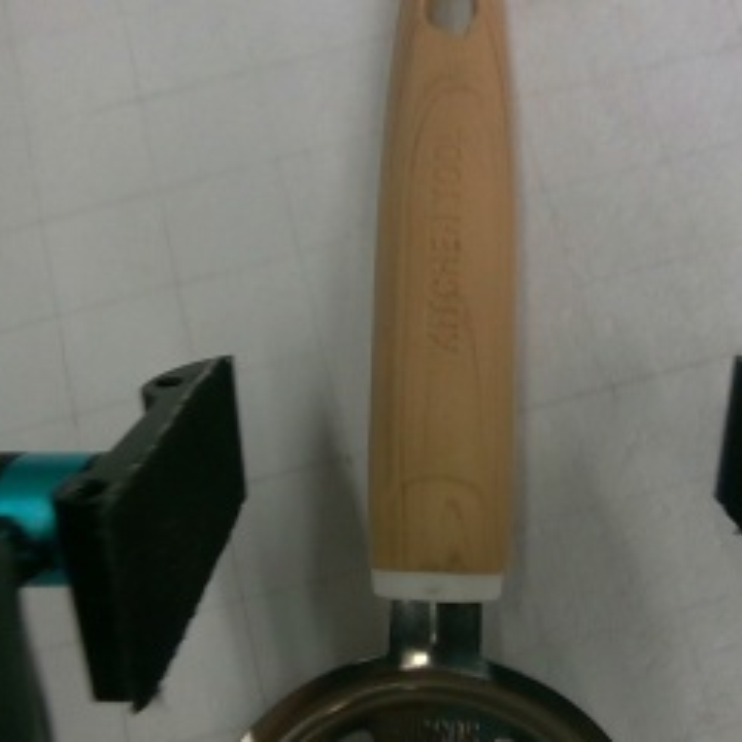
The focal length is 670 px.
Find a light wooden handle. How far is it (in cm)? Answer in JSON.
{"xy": [446, 267], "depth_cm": 10.4}
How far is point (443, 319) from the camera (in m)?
0.102
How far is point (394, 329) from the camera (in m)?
0.103
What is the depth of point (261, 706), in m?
0.112
